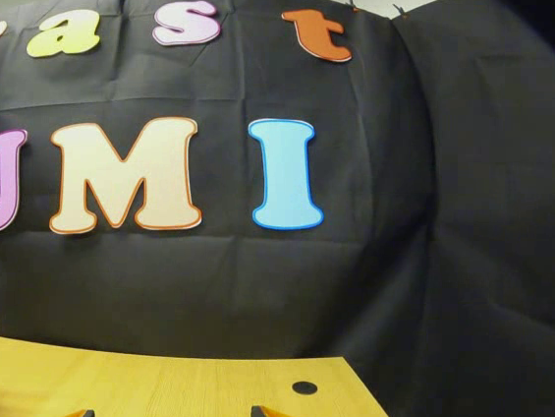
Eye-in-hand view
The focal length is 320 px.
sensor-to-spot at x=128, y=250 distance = 63.5 centimetres
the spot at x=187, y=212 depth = 67.4 centimetres
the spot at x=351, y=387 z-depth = 56.7 centimetres
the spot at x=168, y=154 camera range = 68.0 centimetres
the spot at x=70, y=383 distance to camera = 42.3 centimetres
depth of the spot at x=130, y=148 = 66.5 centimetres
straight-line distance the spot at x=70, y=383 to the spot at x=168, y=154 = 61.4 centimetres
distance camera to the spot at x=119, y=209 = 63.9 centimetres
